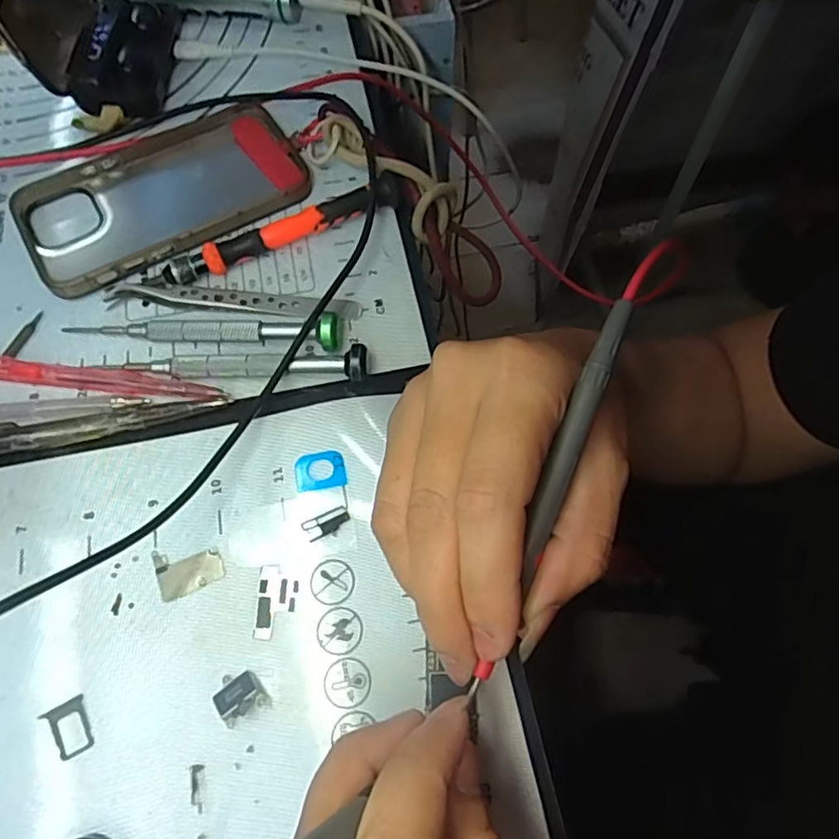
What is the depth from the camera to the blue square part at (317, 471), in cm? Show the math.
Edge pixels: (294, 475), (345, 466)
Physical span across the view ~ 2.1 cm
Span in the image = sqrt((345 - 294)**2 + (475 - 466)**2) = 52 px
Focal length ~ 610 px
Distance = focal length * physical span / span in the image = 610 * 2.1 / 52 = 24.6 cm
